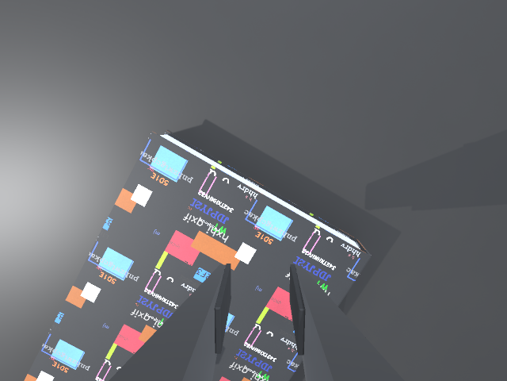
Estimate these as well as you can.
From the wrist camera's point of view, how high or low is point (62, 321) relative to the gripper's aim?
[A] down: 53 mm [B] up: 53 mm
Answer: A
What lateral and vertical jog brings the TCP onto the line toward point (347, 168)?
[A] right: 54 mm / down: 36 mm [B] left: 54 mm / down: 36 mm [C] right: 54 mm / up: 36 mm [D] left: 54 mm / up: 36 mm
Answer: C
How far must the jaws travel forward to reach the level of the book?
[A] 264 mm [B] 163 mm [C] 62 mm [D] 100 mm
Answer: C
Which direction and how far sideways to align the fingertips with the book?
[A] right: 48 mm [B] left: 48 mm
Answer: B
